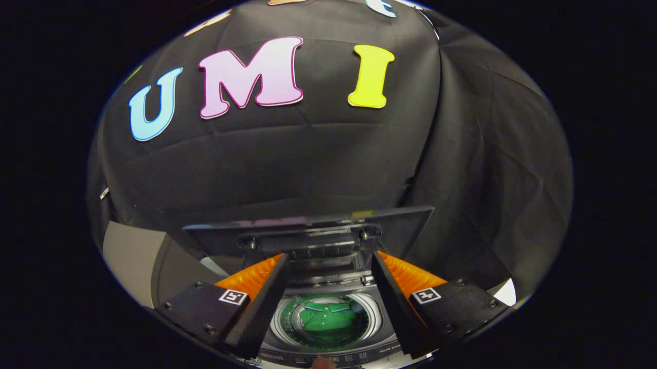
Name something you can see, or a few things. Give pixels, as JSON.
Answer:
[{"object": "grey panel", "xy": [133, 257]}, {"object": "lid", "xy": [308, 228]}, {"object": "washing machine", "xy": [328, 353]}, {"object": "green garment", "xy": [325, 318]}]

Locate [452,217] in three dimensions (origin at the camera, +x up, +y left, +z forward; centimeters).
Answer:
(-12.9, -52.1, 58.0)

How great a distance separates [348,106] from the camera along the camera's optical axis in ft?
1.651

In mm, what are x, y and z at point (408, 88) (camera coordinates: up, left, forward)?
(450, -294, 476)

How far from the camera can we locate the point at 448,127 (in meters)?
0.507

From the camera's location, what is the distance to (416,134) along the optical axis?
2.007 ft

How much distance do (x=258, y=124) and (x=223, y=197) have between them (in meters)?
0.370

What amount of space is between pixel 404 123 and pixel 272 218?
72.8 cm

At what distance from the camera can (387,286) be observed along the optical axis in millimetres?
95

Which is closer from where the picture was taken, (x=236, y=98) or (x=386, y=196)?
(x=236, y=98)

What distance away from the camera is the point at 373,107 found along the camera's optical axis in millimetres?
518

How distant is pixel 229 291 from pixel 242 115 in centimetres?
56.4

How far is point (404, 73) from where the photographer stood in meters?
0.431

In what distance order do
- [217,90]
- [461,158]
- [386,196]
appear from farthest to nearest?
[386,196]
[461,158]
[217,90]

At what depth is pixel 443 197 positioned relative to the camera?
614 millimetres

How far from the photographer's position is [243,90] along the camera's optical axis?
38.4 centimetres

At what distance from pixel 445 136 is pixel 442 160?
11.6cm

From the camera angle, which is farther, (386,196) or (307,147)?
(386,196)
